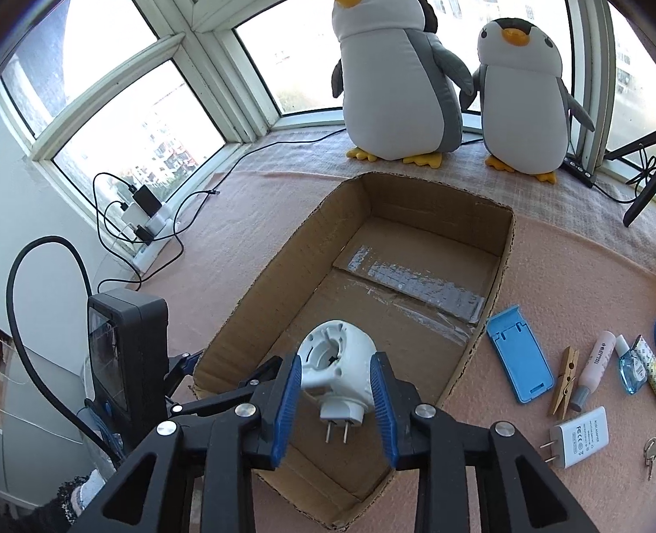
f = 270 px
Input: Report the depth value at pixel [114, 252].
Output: 41.3 cm
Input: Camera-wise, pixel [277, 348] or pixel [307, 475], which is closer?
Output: Pixel [307, 475]
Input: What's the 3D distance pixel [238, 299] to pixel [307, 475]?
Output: 21.4 cm
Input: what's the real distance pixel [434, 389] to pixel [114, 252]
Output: 58.0 cm
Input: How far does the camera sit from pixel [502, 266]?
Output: 15.7 cm
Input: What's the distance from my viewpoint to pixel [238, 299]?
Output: 30.8 cm
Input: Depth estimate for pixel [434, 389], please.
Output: 17.5 cm
